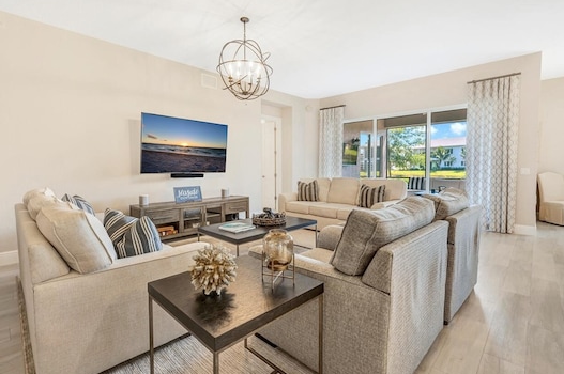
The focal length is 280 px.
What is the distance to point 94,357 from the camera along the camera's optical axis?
1.41m

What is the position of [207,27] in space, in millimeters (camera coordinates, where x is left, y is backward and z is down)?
(886, -3257, -1888)

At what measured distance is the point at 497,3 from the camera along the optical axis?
2.94 metres

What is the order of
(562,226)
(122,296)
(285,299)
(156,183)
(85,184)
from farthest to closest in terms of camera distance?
(562,226), (156,183), (85,184), (122,296), (285,299)

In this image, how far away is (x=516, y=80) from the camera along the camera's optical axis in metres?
4.42

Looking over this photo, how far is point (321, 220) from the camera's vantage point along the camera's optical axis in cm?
441

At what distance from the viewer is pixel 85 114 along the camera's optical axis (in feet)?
11.3

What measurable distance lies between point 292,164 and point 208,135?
2473mm

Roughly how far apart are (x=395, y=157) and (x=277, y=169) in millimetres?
2637

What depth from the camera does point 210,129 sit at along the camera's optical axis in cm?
462

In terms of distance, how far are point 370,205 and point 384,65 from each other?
236cm

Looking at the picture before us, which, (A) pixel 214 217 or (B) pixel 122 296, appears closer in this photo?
(B) pixel 122 296

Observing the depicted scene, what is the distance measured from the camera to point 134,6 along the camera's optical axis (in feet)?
9.30

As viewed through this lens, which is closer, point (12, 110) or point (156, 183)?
point (12, 110)

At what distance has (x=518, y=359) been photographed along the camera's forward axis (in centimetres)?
168

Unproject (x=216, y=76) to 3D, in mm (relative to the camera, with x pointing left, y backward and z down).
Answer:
(1134, -4803, -1919)

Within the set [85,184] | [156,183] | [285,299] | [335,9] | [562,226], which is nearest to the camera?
[285,299]

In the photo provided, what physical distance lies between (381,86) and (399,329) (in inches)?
222

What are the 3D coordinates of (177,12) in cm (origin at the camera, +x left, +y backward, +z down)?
(112, -293, -187)

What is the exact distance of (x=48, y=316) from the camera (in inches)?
49.9

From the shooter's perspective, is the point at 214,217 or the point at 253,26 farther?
the point at 214,217

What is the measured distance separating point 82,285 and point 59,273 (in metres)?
0.12

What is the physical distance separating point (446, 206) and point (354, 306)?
3.80 feet
